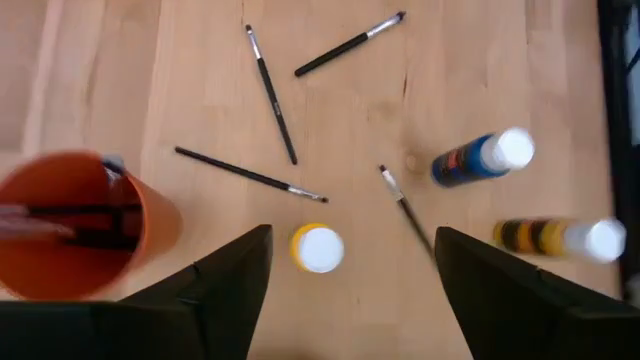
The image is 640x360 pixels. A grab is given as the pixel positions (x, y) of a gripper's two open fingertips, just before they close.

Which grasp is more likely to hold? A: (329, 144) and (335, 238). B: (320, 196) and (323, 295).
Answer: B

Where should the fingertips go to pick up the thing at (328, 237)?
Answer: [[298, 281], [327, 213]]

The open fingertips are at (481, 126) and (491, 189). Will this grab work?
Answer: Yes

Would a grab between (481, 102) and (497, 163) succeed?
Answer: No

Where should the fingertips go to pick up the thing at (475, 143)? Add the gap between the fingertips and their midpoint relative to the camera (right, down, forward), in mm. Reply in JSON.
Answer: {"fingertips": [[473, 124], [499, 191]], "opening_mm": 55, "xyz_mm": [126, -20, 249]}

